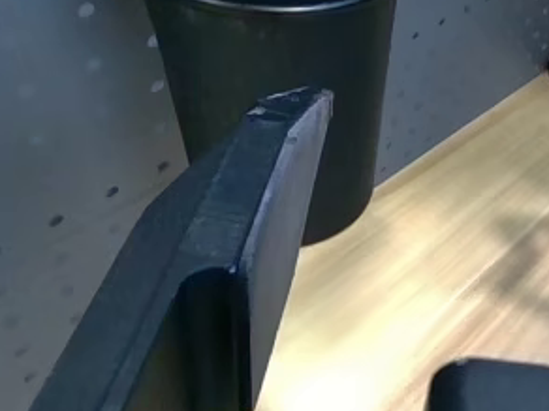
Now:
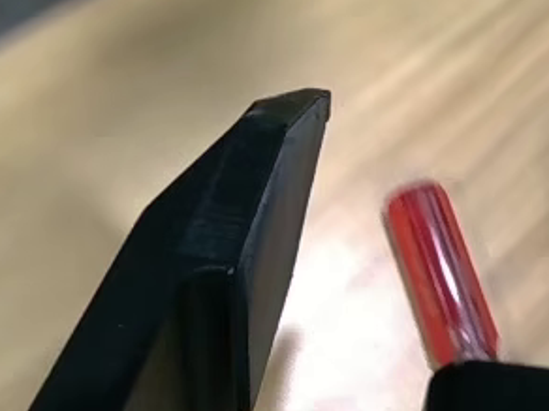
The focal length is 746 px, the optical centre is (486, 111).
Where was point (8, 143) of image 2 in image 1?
hidden
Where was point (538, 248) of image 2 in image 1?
out of view
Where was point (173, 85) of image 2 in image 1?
[300, 329]
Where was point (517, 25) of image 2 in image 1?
[508, 277]
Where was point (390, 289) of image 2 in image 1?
out of view
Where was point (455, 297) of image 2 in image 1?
out of view
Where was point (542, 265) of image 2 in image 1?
out of view
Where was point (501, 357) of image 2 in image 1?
out of view
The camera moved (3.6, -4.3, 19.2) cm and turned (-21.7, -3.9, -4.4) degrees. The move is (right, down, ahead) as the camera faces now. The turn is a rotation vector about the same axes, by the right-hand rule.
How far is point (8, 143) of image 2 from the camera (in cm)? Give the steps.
Match in image 1: hidden, so can't triangulate
Depth ≈ 26.8 cm
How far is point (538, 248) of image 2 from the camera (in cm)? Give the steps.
Match in image 1: out of view, so can't triangulate
Depth ≈ 28.3 cm
